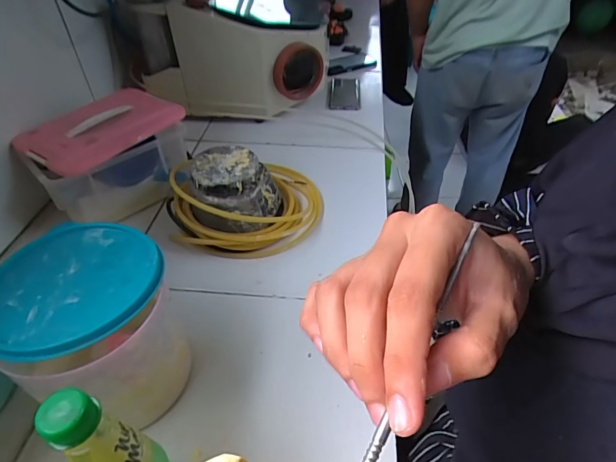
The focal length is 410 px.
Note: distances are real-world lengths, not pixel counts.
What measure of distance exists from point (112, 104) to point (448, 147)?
1.13m

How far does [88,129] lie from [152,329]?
414 mm

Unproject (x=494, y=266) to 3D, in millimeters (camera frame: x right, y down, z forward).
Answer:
(84, 16, 182)

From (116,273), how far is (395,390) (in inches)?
13.60

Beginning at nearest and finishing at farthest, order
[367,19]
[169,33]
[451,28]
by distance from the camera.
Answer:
[169,33]
[451,28]
[367,19]

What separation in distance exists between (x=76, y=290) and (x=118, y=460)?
0.17 m

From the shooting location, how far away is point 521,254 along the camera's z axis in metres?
0.23

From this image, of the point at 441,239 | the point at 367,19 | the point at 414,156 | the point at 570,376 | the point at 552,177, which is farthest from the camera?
the point at 367,19

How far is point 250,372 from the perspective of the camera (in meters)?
0.49

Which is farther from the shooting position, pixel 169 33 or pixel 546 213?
pixel 169 33

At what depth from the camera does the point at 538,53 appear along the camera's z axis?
1209 mm

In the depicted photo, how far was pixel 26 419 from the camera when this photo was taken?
435mm

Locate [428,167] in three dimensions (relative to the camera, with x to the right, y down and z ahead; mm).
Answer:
(438, -228, 1463)

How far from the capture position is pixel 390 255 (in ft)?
0.56

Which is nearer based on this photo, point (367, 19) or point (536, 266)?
point (536, 266)

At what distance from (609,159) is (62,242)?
0.49 m

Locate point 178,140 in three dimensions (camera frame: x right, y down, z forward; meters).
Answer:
(-0.224, -0.156, 0.706)

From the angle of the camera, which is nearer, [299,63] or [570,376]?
[570,376]

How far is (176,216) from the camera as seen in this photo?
627 millimetres

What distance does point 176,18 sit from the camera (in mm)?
790

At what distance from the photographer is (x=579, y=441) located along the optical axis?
185 millimetres

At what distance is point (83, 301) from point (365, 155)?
1.961 ft

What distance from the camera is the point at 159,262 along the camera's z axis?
0.41 m
